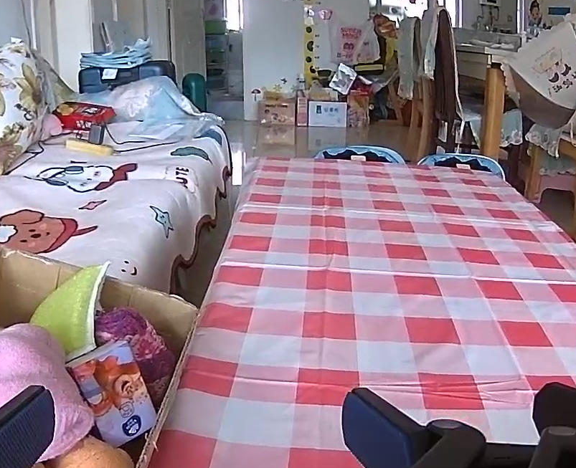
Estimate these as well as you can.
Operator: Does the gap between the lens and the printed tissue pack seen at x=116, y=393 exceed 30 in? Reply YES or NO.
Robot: NO.
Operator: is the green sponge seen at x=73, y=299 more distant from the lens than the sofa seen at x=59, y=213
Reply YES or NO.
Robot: NO.
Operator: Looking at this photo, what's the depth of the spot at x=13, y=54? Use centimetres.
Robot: 147.0 cm.
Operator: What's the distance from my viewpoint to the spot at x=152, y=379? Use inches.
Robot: 16.1 in.
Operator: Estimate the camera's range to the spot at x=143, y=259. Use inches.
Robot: 36.4 in.
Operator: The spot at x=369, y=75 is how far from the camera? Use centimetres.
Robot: 429.4 cm.
